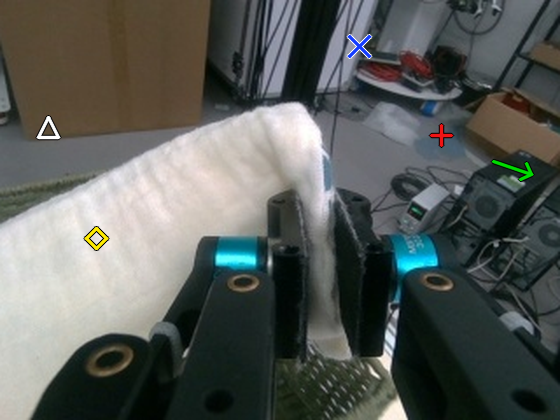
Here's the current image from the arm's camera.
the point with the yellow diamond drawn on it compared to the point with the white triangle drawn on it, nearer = The point with the yellow diamond drawn on it
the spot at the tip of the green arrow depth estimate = 1.39 m
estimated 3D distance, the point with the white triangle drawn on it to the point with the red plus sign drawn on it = 2.15 m
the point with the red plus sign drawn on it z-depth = 2.38 m
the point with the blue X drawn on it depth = 2.12 m
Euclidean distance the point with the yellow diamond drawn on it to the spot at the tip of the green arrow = 1.59 m
